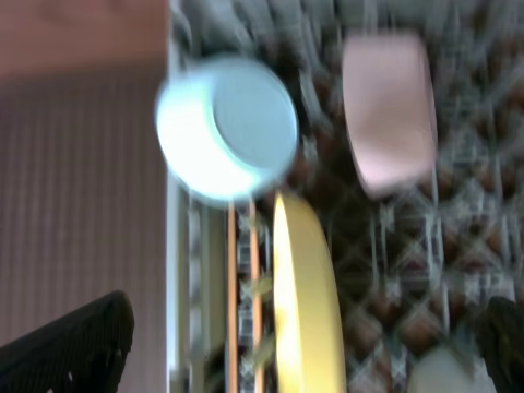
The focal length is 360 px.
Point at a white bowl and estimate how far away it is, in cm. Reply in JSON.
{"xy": [225, 107], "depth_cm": 25.5}
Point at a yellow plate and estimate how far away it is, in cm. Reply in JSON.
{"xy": [305, 299], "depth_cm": 16.0}
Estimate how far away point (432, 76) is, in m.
0.343
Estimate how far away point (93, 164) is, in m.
0.392
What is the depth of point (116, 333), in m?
0.088
